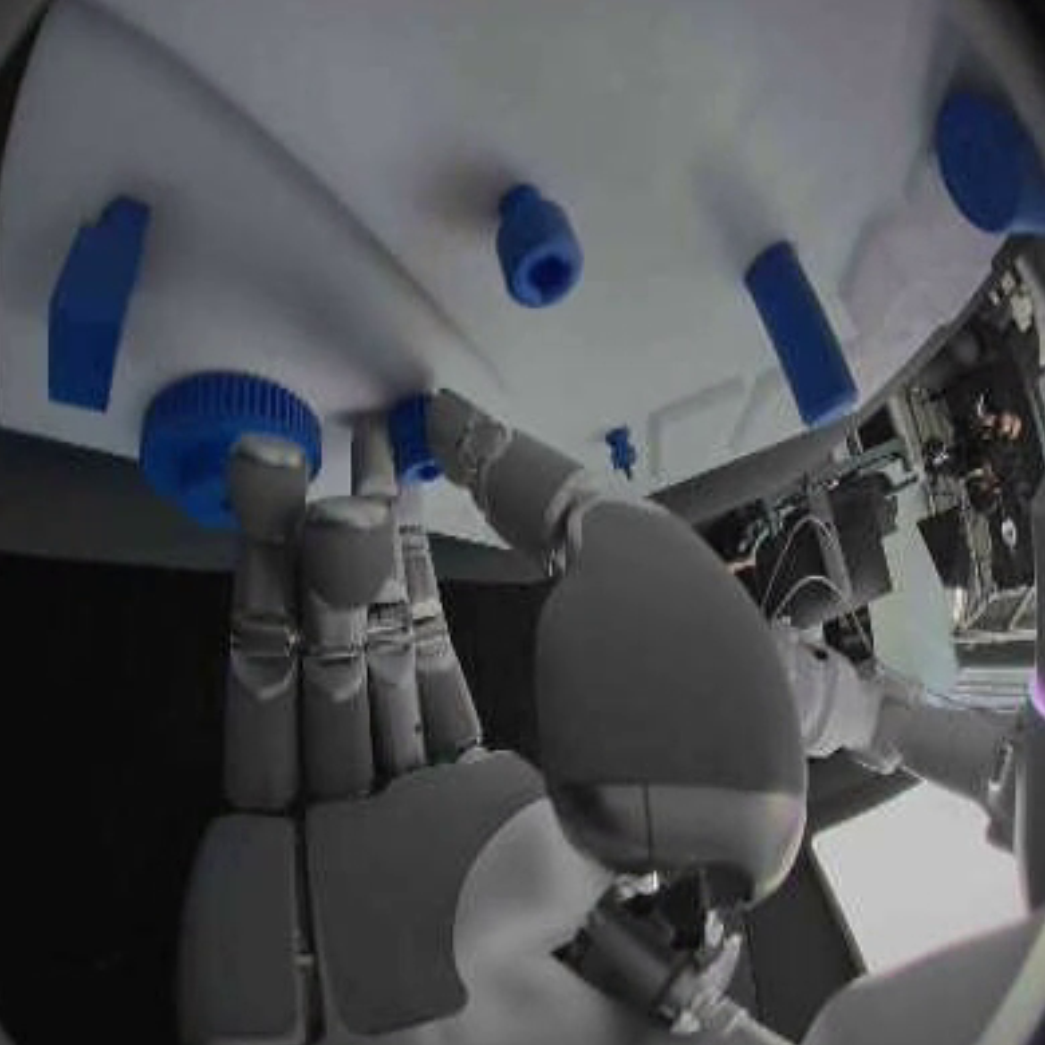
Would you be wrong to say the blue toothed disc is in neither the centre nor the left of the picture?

Yes.

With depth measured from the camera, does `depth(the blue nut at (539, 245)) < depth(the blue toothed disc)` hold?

Yes.

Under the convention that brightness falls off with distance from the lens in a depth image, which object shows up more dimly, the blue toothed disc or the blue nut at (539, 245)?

The blue toothed disc.

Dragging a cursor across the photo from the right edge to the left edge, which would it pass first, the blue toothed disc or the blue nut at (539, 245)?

The blue nut.

